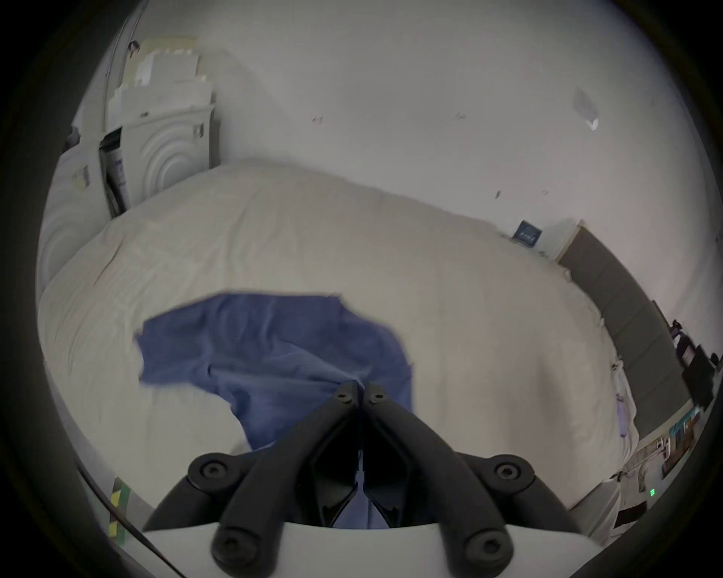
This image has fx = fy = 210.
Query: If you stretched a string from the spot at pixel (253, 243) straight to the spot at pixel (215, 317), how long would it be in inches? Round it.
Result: approx. 8 inches
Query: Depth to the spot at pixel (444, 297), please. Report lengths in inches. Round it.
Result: approx. 17 inches
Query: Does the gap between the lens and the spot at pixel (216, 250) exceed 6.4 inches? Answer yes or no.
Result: yes
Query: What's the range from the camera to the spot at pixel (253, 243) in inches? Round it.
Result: approx. 17 inches
